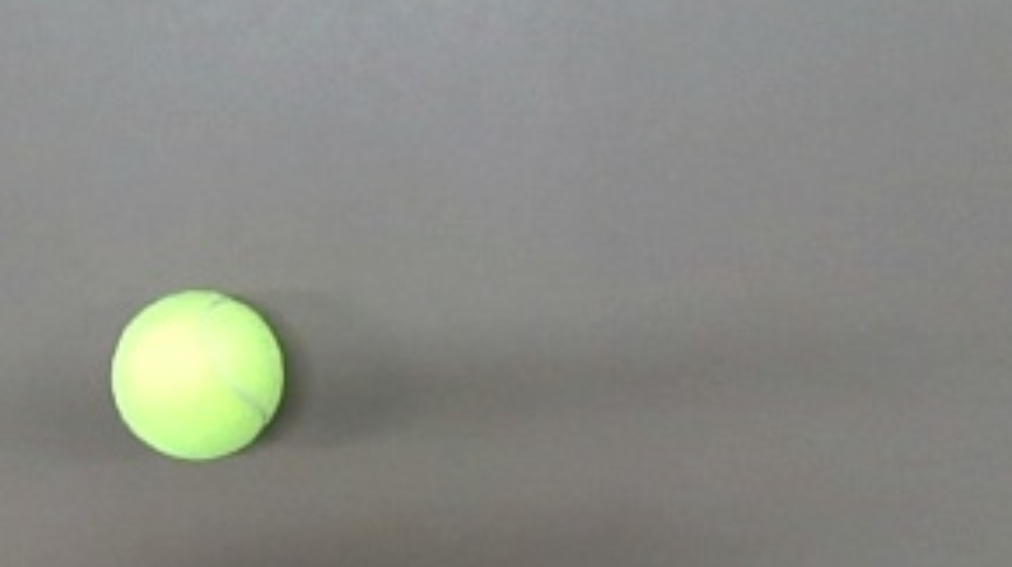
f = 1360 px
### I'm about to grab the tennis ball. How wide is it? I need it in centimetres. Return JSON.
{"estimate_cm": 6.6}

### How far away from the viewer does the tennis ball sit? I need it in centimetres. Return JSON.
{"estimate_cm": 50.4}

